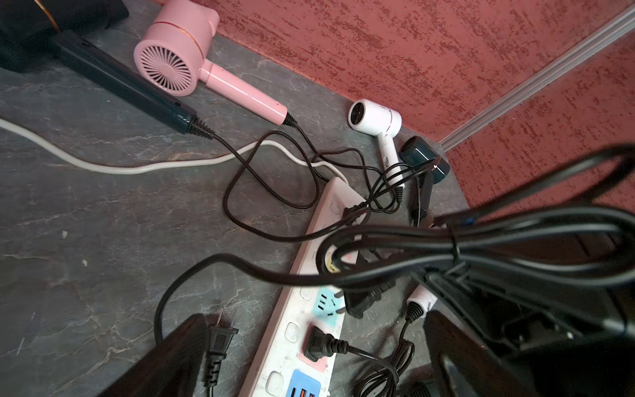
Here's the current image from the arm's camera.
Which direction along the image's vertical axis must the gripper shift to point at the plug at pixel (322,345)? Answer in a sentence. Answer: To aim directly at the plug at pixel (322,345), the end effector must shift, in its own camera frame, down.
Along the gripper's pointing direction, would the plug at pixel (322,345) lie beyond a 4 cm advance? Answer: Yep.
